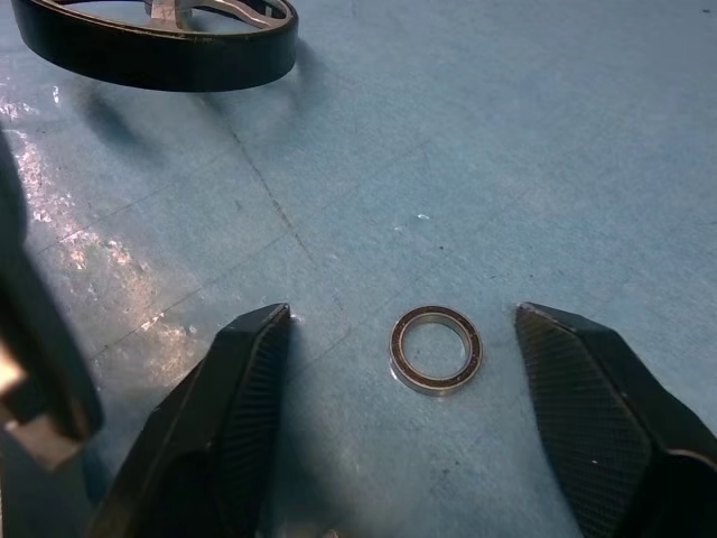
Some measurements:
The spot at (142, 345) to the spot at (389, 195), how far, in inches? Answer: 3.2
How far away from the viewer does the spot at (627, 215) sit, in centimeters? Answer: 13.7
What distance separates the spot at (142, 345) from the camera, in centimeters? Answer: 10.2
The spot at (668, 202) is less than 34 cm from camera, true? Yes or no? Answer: yes
